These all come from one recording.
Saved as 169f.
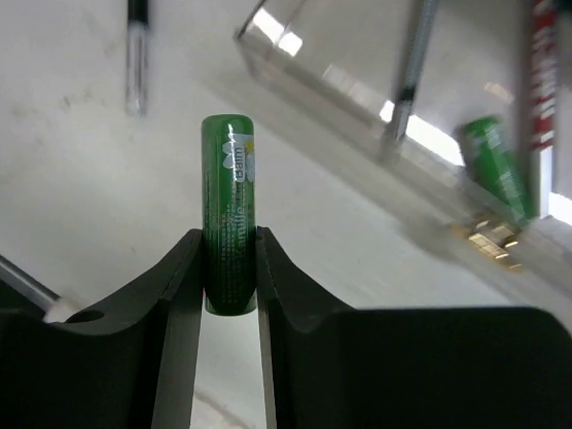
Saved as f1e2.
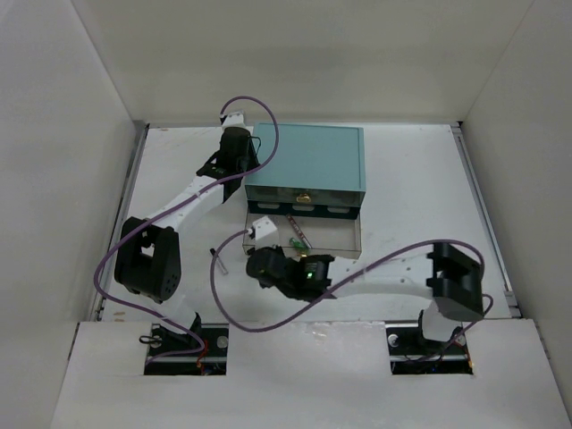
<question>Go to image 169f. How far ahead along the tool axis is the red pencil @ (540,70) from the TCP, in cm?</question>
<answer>around 12.6 centimetres</answer>
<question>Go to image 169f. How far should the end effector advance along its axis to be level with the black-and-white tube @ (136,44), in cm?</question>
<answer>around 16.4 centimetres</answer>
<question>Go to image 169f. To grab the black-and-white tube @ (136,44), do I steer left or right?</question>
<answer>left</answer>
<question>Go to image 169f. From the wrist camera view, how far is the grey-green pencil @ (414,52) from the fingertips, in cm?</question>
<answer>around 18.2 centimetres</answer>
